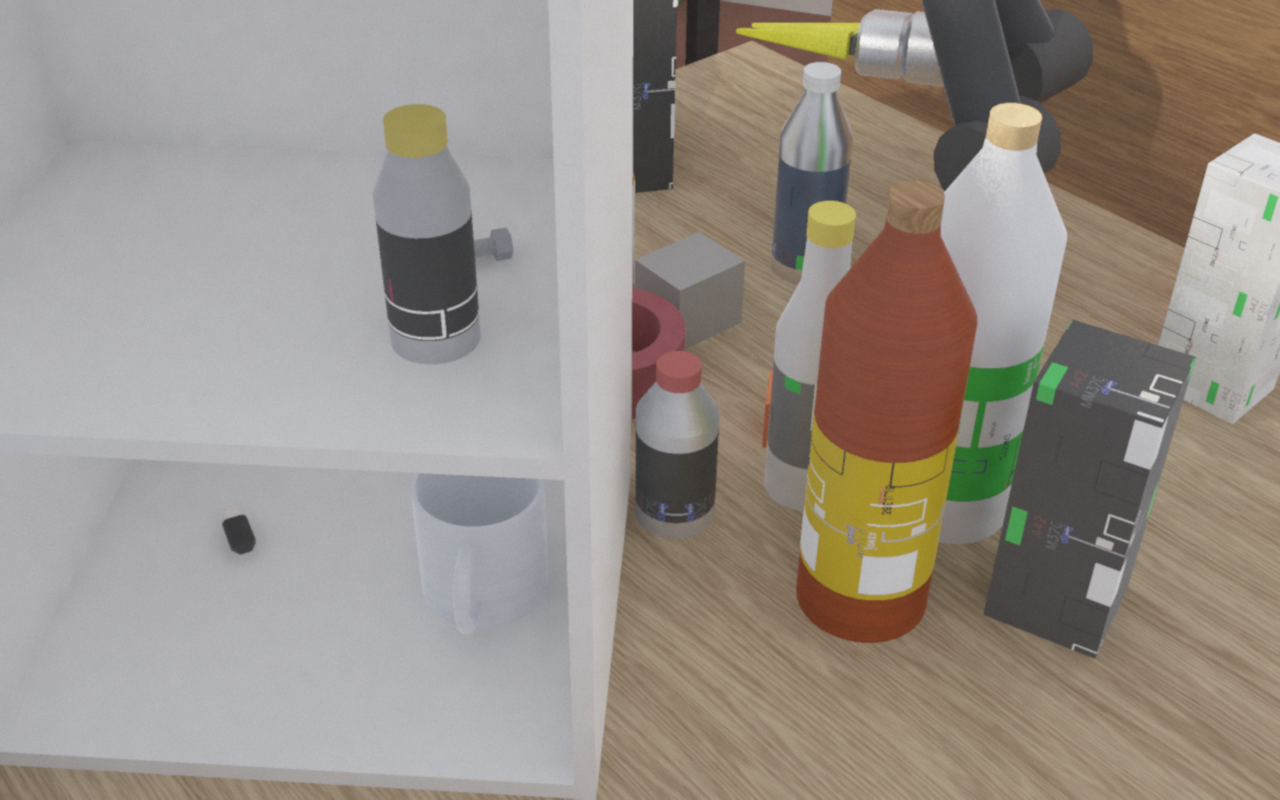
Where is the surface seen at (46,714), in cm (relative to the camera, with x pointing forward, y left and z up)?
(90.2, 36.1, -19.1)

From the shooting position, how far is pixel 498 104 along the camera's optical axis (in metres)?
0.918

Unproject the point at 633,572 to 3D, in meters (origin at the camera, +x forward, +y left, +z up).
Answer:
(1.019, 0.004, -0.118)

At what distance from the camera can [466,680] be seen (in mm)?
926

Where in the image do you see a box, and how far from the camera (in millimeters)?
(1085, 484), 888 millimeters

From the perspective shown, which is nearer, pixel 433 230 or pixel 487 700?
pixel 433 230

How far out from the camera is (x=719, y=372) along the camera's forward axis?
119.8 centimetres

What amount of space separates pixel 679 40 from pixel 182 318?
3237mm

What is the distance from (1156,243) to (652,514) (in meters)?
0.604

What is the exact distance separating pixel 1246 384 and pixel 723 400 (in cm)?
39.7

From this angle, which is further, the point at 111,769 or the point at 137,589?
the point at 137,589

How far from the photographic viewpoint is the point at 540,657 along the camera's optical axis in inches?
37.05

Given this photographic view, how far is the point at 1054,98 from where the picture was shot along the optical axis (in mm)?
1573

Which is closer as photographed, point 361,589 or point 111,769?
point 111,769

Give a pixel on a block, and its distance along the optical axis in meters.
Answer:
(696,284), 1.190 meters

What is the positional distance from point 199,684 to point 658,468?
32.6cm

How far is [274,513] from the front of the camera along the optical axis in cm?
104.5

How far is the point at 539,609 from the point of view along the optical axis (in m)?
0.974

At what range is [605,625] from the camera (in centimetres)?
88.4
